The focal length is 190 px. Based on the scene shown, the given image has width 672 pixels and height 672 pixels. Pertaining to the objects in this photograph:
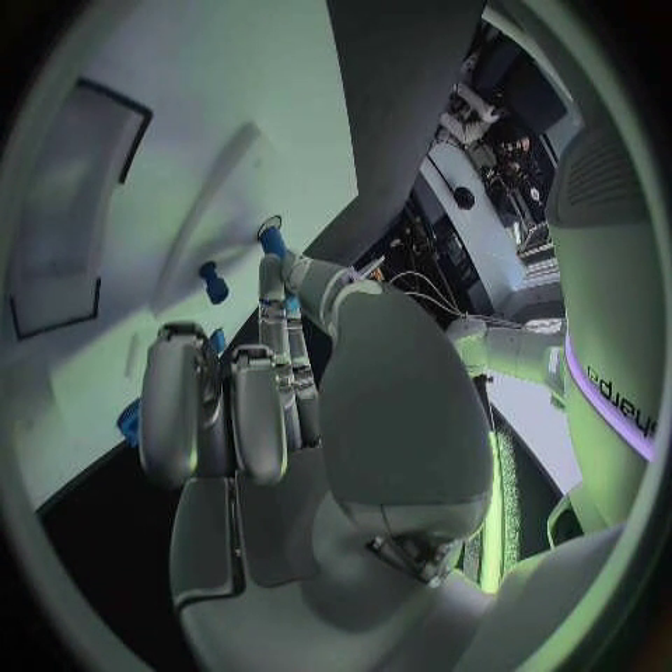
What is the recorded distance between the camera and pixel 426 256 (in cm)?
54.4

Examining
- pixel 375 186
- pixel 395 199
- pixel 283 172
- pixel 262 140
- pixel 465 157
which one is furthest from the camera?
pixel 465 157

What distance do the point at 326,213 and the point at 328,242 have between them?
0.283ft

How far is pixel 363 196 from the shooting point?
226mm

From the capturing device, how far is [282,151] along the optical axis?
0.279ft

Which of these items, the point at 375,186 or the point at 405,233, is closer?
the point at 375,186

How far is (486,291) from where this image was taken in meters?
2.194

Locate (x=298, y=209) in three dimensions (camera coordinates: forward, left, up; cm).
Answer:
(14.4, 2.8, 8.5)

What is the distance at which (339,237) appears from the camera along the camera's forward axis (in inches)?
11.55

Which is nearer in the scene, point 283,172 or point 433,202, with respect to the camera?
point 283,172

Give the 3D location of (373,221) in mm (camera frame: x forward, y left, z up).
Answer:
(365, -86, 190)

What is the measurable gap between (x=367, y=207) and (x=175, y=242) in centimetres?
27.4

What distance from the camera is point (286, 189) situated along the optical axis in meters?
0.113

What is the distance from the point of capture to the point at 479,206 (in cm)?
178.2

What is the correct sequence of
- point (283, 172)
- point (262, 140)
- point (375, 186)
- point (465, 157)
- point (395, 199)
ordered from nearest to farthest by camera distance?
point (262, 140) < point (283, 172) < point (375, 186) < point (395, 199) < point (465, 157)

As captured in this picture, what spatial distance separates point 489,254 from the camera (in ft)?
6.413

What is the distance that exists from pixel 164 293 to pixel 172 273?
15mm

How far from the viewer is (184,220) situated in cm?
6.8

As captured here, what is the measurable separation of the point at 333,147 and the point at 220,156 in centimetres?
8.5

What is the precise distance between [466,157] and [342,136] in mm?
2791

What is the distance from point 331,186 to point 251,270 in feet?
0.315

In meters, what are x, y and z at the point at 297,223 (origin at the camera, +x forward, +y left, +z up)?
(0.160, 0.032, 0.082)

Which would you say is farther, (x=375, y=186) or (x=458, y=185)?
(x=458, y=185)
